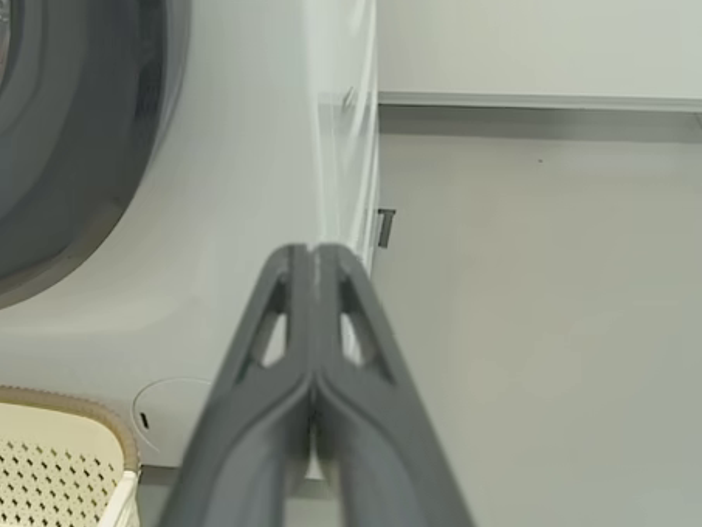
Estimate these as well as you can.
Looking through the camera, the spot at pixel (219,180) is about 43 cm away.
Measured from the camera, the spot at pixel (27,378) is 56 cm away.
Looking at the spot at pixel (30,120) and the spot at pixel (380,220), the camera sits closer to the spot at pixel (30,120).
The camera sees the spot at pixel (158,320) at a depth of 51 cm.
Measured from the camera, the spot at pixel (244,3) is 37 cm away.
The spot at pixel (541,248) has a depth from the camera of 89 cm.
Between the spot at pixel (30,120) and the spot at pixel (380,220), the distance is 59 cm.
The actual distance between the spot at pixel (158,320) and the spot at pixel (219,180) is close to 12 cm.
